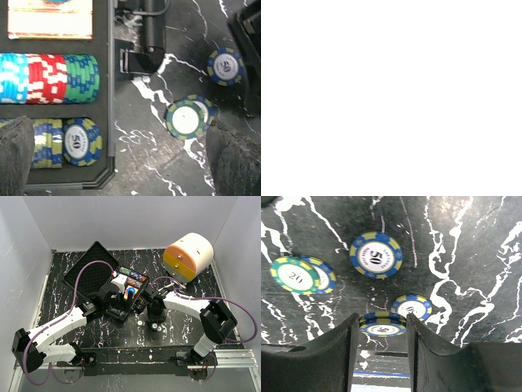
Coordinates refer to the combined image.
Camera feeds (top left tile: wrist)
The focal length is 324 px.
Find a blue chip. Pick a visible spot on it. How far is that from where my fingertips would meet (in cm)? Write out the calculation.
Where the fingertips would meet: at (118, 125), depth ≈ 14.9 cm
Blue chip: at (226, 66), depth ≈ 33.7 cm
Forward = object depth − fingertip depth = 33.7 − 14.9 = 18.8 cm
Right of the fingertips ≈ 10.9 cm
Down from the fingertips ≈ -3.9 cm
Total distance = √(forward² + right² + down²) = √(18.8² + 10.9² + (-3.9)²) = 22.1 cm
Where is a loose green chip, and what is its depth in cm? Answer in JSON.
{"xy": [185, 118], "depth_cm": 32.4}
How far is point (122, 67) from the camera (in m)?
0.277
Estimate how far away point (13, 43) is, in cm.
25.7
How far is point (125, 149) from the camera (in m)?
0.318
